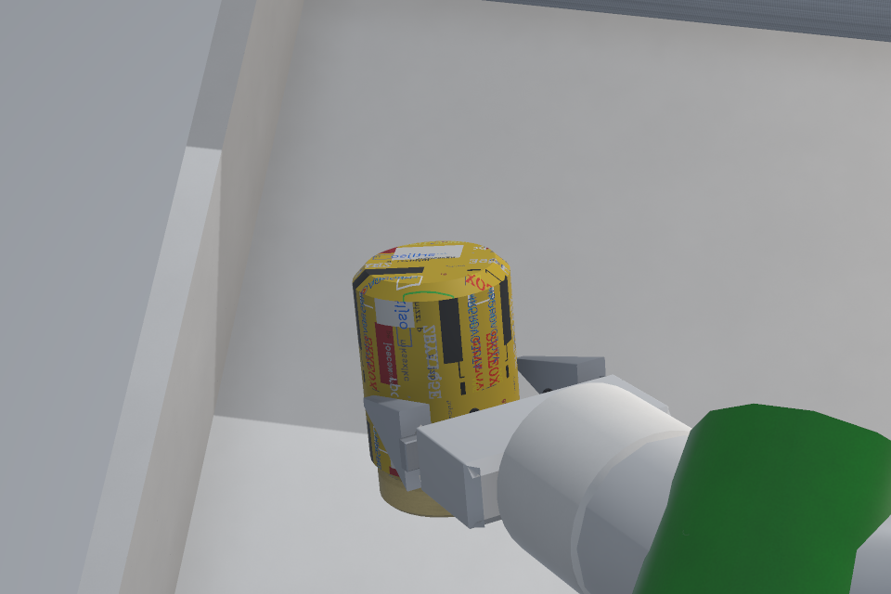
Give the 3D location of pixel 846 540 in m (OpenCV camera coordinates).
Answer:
(0.124, 0.075, 0.579)

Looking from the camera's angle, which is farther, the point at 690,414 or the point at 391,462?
the point at 690,414

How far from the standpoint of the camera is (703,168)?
45.87 inches

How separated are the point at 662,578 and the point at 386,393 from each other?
9.27 inches

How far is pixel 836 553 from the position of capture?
57.6cm

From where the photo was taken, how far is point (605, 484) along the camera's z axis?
2.150 ft

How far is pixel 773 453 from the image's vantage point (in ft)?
1.96

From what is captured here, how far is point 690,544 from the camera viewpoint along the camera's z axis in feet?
1.95

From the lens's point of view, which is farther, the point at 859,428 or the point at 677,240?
the point at 677,240

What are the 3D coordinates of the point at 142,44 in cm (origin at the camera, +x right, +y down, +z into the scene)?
(-38.2, -31.9, 237.3)

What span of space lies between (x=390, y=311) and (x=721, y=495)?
23.0 centimetres

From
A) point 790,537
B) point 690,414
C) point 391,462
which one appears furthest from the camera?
point 690,414

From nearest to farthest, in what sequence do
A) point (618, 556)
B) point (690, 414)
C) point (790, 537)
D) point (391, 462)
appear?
1. point (790, 537)
2. point (618, 556)
3. point (391, 462)
4. point (690, 414)

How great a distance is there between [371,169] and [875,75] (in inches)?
12.83

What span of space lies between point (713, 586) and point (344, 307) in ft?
1.87

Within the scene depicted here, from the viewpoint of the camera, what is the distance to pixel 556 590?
3.411 ft

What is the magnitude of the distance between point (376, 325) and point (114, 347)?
1.42 metres

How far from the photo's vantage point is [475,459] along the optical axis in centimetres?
71.2

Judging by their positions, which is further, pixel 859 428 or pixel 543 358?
pixel 543 358

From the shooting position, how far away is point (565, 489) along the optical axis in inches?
26.33

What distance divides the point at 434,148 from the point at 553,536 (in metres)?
0.54

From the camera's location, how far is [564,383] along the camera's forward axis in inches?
31.45

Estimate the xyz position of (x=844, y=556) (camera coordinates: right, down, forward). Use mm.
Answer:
(122, 80, 577)
